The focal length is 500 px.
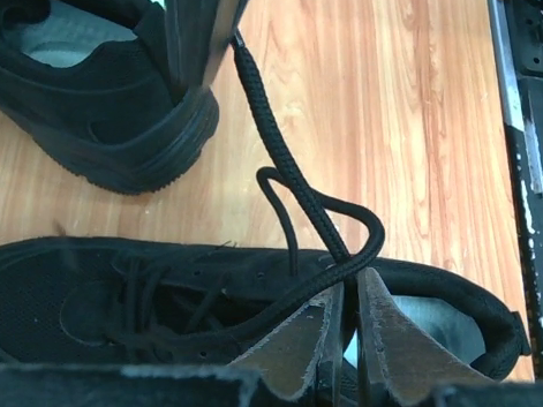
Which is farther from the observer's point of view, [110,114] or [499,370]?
[110,114]

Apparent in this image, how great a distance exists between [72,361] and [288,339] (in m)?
0.174

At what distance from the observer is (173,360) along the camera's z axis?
22.4 cm

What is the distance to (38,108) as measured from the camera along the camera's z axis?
0.886 ft

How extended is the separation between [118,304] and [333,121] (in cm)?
20.0

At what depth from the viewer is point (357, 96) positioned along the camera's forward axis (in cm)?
37.1

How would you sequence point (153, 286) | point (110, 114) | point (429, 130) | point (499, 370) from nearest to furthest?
point (499, 370)
point (153, 286)
point (110, 114)
point (429, 130)

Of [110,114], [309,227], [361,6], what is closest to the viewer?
[110,114]

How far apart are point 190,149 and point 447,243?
0.183 m

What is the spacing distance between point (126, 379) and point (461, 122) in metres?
0.380

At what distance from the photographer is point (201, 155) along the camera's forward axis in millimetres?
343

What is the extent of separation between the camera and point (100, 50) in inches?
9.36

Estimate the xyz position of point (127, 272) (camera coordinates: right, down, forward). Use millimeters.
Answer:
(-63, 31, 235)

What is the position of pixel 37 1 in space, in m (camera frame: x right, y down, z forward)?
(-0.127, -0.111, 0.302)

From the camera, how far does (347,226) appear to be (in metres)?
0.334

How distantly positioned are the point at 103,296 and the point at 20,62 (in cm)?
11.5

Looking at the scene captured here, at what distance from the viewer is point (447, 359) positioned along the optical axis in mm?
78

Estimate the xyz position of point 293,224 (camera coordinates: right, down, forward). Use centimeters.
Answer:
(1.5, 1.4, 33.2)

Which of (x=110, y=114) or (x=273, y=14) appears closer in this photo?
(x=110, y=114)

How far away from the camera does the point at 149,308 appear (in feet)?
0.746

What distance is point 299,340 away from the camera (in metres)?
0.089

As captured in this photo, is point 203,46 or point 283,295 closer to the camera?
point 203,46

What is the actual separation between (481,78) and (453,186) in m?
0.104
